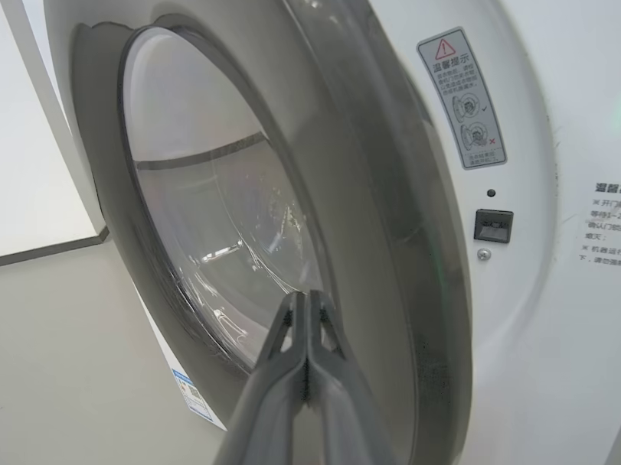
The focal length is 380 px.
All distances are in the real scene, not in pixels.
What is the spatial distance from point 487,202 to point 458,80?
0.266 ft

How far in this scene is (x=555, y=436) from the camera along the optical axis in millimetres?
283

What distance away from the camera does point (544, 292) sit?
263 mm

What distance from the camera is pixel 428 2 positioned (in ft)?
0.80

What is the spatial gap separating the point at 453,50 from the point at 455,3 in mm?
25

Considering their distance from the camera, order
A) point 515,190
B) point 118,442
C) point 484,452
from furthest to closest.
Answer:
1. point 118,442
2. point 484,452
3. point 515,190

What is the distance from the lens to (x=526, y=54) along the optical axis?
0.22m

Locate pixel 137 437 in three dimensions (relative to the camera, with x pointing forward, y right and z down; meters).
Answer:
(0.588, -0.294, 0.347)

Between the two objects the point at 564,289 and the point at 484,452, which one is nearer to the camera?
the point at 564,289

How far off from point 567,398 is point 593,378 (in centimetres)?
2.8

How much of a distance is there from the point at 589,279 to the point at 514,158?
0.09 metres

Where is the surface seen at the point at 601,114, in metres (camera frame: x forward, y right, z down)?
(0.207, 0.153, -0.062)

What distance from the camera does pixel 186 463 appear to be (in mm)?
574

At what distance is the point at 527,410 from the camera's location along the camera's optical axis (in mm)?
291

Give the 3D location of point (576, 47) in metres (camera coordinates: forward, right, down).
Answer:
(0.204, 0.136, -0.094)

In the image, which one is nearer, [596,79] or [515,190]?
[596,79]

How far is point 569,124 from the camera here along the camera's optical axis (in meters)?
0.22

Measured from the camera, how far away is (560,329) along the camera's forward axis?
0.26m

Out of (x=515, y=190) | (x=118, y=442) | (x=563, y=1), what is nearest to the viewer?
(x=563, y=1)

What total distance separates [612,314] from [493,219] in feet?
0.30

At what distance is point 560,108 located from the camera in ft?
0.72

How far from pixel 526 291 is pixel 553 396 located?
0.278ft

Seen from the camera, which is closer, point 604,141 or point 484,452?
point 604,141
